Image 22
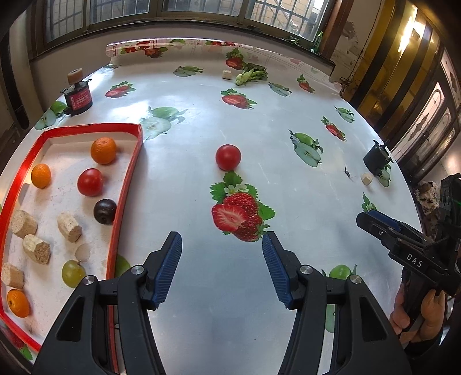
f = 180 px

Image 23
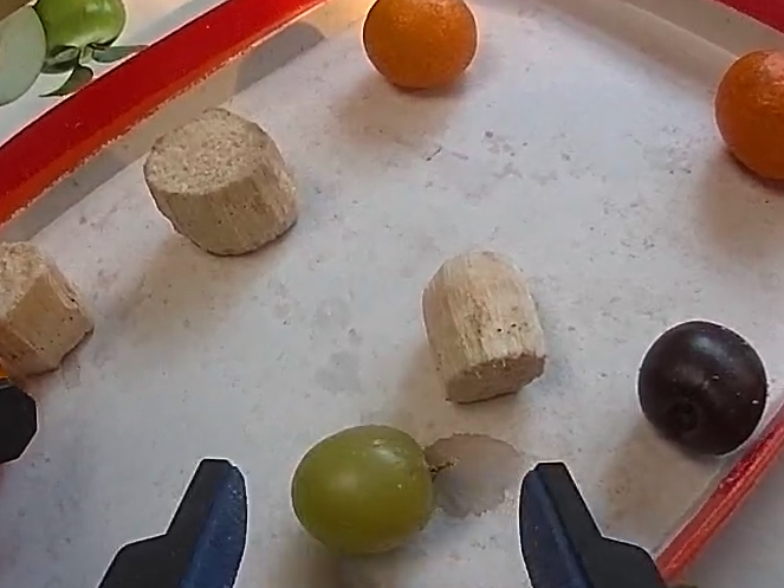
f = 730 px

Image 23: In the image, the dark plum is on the right.
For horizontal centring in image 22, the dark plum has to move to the right.
